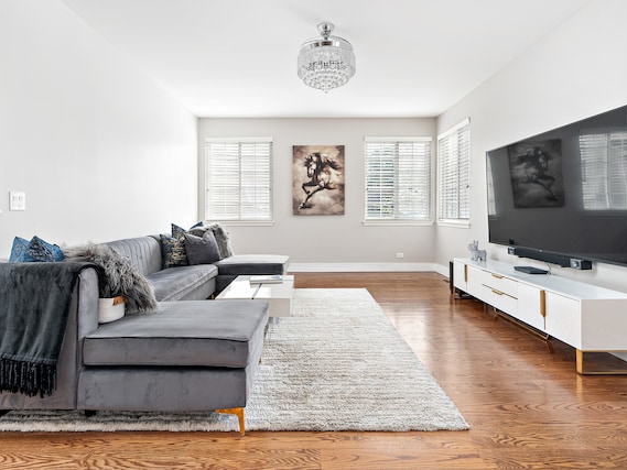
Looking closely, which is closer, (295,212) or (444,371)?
(444,371)

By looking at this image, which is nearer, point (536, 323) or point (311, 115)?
point (536, 323)

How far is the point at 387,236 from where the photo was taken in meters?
6.66

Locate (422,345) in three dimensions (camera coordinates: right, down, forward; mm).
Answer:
(849, 857, 2918)

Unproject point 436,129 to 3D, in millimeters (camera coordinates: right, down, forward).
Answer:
(2160, -1848, 6565)

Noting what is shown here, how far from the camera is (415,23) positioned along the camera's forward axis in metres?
3.33

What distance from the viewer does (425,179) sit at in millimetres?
6671

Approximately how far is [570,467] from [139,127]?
4.77m

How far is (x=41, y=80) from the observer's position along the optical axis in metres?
2.77

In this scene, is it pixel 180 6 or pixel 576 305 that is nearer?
pixel 576 305

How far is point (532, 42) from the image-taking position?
3670 mm

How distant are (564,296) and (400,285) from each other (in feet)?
9.42

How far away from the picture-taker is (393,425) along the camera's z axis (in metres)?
1.77

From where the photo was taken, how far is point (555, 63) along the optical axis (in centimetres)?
338

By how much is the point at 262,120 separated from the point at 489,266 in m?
4.48

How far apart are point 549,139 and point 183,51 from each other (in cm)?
360

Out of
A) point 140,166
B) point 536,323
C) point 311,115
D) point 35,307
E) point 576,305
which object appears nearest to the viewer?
point 35,307

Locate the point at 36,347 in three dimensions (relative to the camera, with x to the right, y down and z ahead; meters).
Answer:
(-1.24, 0.50, 1.69)

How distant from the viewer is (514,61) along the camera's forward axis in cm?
408

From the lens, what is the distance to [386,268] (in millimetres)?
6677

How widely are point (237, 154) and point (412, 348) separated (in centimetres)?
490

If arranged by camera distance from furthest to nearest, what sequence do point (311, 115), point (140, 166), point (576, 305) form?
1. point (311, 115)
2. point (140, 166)
3. point (576, 305)

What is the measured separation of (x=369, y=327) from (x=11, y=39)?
3361mm
